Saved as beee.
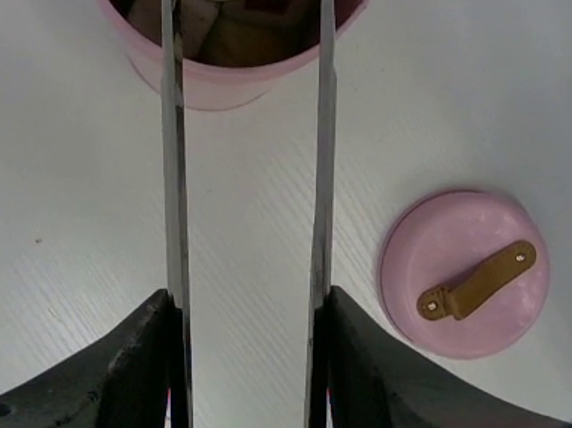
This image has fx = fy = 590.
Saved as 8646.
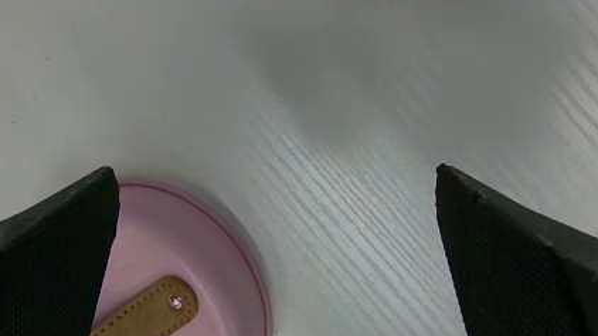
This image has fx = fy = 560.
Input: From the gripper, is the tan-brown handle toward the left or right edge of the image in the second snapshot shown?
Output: left
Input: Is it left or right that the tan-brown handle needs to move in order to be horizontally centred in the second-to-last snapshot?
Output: left
